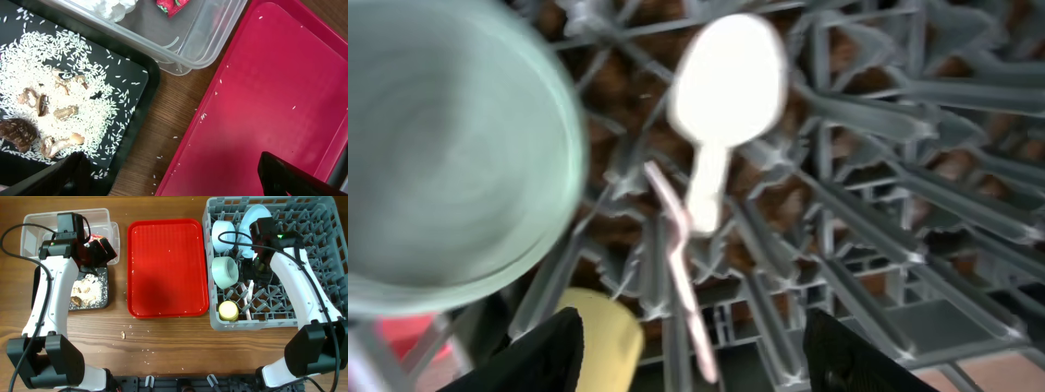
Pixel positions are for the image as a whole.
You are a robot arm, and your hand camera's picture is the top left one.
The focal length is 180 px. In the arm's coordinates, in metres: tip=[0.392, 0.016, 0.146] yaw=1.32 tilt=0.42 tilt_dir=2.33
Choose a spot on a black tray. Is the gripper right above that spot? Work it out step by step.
Black tray: at (139, 109)
Spot straight below the gripper: (149, 113)
Error right in the picture: about -0.012 m
Error up in the picture: about 0.003 m
Picture right, in the arm's axes = (cos(yaw), sin(yaw)) = (cos(1.32), sin(1.32)) = (0.248, 0.969)
Picture up, in the arm's axes = (-sin(yaw), cos(yaw)) = (-0.969, 0.248)
Move = error right * picture right + error up * picture up = -0.012 * (0.248, 0.969) + 0.003 * (-0.969, 0.248) = (-0.006, -0.011) m
Target = tip + move = (0.392, 0.016) + (-0.006, -0.011) = (0.386, 0.005) m
Length of the move = sqrt((-0.006)^2 + (-0.011)^2) = 0.013 m
Lined up (within 0.02 m)? 0.013 < 0.02, so yes
